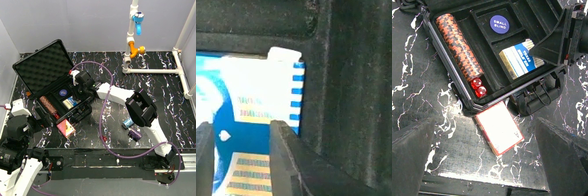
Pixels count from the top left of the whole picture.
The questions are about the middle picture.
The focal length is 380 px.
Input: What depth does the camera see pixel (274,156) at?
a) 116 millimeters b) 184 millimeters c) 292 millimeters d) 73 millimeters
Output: a) 116 millimeters
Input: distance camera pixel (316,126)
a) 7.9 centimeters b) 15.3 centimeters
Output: b) 15.3 centimeters
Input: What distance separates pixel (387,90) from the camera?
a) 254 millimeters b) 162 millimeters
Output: b) 162 millimeters
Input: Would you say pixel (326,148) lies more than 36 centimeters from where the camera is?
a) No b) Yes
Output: a) No
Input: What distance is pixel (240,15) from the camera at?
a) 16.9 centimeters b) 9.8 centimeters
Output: a) 16.9 centimeters
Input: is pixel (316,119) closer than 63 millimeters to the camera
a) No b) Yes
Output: a) No
